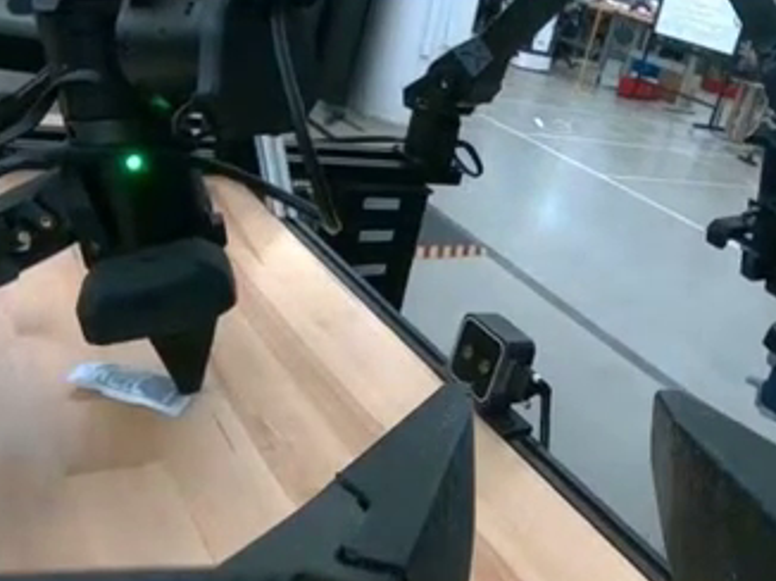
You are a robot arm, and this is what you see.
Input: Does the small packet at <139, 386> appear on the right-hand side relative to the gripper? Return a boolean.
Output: false
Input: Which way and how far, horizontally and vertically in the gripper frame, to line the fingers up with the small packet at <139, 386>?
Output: left 183 millimeters / down 114 millimeters
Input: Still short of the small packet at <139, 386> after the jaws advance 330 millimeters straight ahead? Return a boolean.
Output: false
